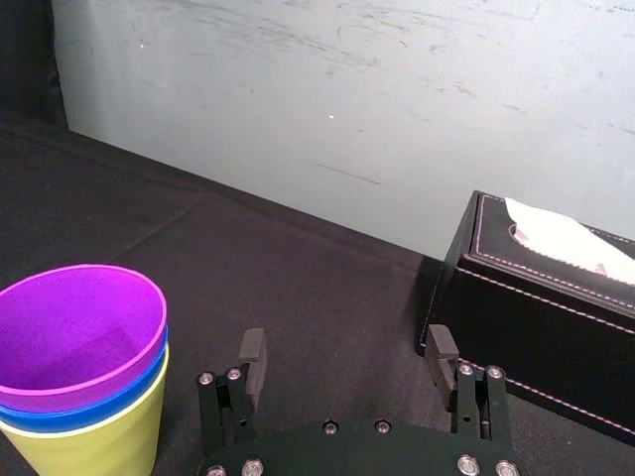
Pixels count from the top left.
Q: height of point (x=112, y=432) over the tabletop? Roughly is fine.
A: 77 mm
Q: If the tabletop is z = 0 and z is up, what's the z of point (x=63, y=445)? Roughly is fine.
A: 79 mm
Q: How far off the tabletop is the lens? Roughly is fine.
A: 224 mm
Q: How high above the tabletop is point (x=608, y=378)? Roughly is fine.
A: 49 mm
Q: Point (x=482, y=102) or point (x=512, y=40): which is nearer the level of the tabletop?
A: point (x=482, y=102)
